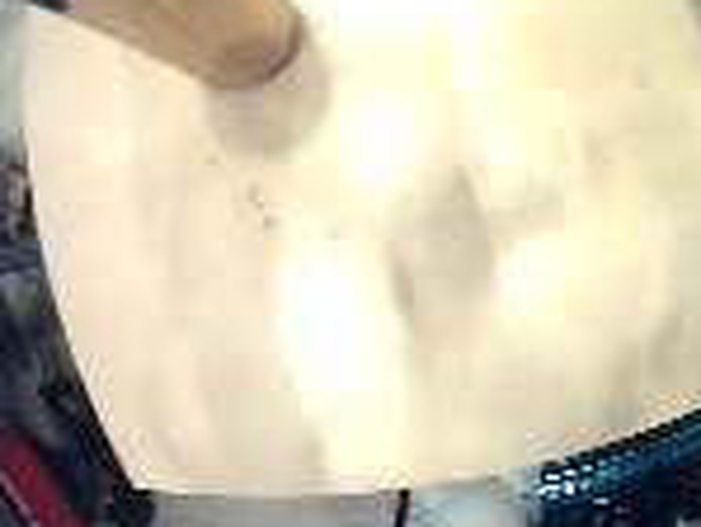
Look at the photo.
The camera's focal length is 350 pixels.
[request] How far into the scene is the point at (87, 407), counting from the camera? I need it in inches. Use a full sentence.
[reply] The point at (87, 407) lies at roughly 48.7 in from the camera.
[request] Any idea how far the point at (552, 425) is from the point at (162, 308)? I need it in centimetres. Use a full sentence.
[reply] The distance separating the point at (552, 425) and the point at (162, 308) is roughly 37.8 cm.
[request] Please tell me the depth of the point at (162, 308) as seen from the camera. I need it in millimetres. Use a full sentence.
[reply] In this image, the depth of the point at (162, 308) is roughly 314 mm.
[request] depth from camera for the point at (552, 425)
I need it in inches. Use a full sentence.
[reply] Looking through the camera, the point at (552, 425) is about 10.6 in away.
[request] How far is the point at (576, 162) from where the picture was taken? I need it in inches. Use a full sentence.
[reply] Looking through the camera, the point at (576, 162) is about 9.3 in away.
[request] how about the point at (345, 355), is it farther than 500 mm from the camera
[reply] no
